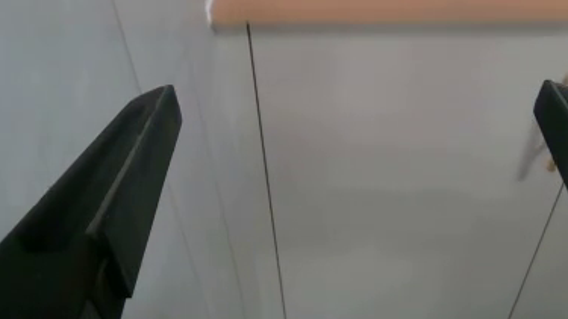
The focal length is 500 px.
the depth at point (341,11)? I need it in cm. Number only. 44.1
How far is point (293,224) from me, looking through this camera? I need it in cm. Number only. 70.1
Is point (215,86) in front of point (56,164), as seen from the camera? No
How much larger is the depth of point (432,179) than that of point (196,8)? I need it in cm. Number only. 23.2
